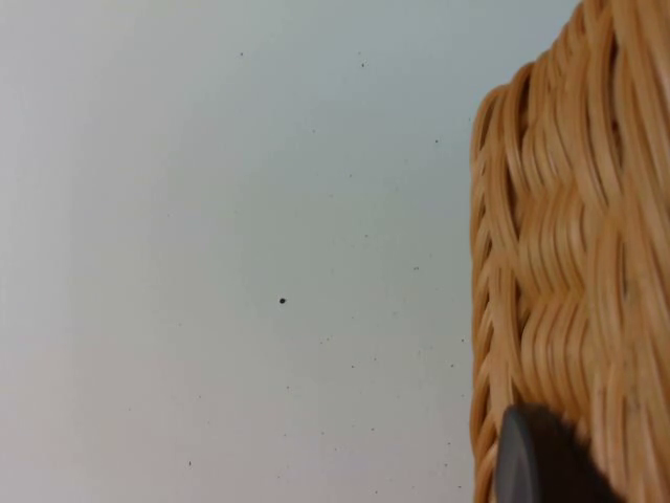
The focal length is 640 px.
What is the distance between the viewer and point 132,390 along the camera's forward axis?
0.791 ft

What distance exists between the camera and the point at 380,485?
0.839 feet

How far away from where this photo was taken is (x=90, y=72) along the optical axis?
0.275m

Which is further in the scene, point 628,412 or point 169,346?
point 169,346

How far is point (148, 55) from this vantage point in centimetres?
28.6

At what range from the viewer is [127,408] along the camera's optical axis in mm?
239

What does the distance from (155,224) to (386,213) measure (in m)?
0.102

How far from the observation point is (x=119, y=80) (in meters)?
0.278

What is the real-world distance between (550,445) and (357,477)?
0.168 meters

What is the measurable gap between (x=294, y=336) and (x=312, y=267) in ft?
0.103

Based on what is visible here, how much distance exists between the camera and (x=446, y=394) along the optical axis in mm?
276

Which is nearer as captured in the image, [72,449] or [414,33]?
[72,449]

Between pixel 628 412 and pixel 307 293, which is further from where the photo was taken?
pixel 307 293

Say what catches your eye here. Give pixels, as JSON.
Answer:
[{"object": "woven basket wall", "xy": [565, 263]}]

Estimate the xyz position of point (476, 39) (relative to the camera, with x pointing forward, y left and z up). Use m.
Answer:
(0.342, -0.073, 0.118)

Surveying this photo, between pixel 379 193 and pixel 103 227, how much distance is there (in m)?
0.121

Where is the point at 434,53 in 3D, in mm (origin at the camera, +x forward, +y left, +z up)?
(331, -49, 107)

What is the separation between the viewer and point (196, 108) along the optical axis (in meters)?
0.284
